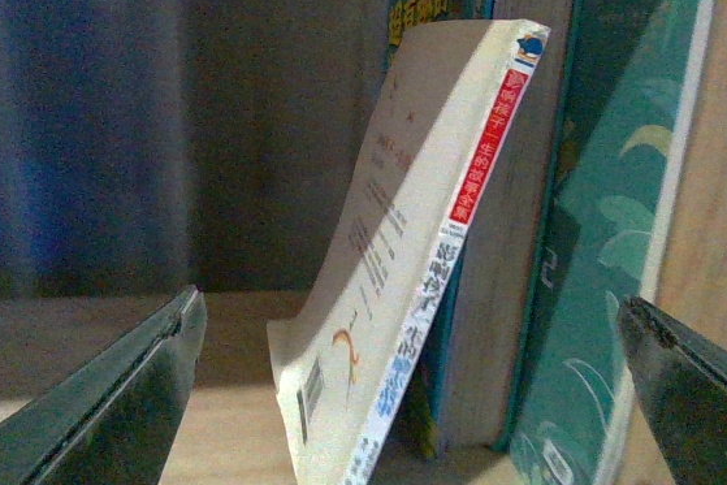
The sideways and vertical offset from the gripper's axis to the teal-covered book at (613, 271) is 7.8 cm to the right and 4.2 cm down.
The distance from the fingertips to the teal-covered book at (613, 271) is 11.1 cm.
